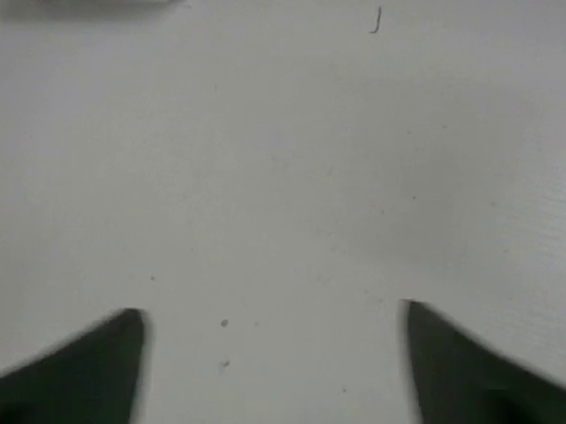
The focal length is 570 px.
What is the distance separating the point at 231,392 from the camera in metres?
0.362

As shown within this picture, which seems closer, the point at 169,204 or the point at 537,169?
the point at 537,169

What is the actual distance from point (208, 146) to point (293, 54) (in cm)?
8.9

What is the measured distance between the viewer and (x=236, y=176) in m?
0.401

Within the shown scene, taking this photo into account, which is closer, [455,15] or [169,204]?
[455,15]

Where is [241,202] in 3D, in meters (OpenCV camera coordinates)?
(-0.028, -0.006, 0.394)

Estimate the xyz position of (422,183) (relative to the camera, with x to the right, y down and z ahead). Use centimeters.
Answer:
(8.3, -1.7, 34.0)

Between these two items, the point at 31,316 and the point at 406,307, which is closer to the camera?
the point at 406,307

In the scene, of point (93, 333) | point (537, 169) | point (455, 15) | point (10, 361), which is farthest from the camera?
point (10, 361)

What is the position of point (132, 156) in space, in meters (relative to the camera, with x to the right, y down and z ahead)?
(-0.117, -0.043, 0.449)

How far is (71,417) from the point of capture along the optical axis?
0.100 meters

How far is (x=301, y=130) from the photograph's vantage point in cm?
38.7

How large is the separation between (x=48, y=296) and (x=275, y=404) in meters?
0.217

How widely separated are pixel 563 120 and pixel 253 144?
0.196 meters

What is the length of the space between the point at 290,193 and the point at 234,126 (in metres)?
0.072

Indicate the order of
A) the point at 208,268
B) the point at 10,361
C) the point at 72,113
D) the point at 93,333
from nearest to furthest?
1. the point at 93,333
2. the point at 208,268
3. the point at 10,361
4. the point at 72,113

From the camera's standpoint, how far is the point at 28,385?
0.091 meters

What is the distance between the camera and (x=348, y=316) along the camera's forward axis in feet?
1.117

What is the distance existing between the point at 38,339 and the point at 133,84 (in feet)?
0.713

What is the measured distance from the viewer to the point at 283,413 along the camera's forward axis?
1.128 feet

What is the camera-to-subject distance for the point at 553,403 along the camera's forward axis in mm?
79

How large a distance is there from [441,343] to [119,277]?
0.349m

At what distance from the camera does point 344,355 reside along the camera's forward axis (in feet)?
1.102
